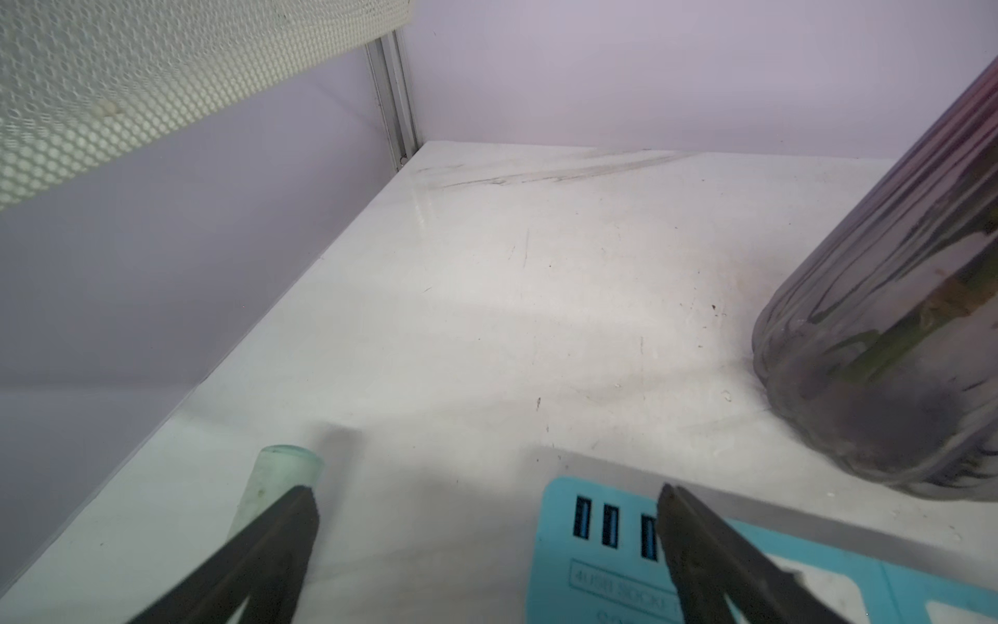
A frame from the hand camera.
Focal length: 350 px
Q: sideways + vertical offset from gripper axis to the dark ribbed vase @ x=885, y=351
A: 0.139 m right and 0.019 m up
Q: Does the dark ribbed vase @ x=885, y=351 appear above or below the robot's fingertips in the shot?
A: above
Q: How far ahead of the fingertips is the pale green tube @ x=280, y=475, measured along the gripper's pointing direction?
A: 0.032 m
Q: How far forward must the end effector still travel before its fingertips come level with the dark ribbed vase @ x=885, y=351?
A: 0.041 m
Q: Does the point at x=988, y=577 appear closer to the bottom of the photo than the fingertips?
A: yes
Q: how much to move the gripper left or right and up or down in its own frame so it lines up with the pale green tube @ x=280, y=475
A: 0.083 m left and 0.028 m down
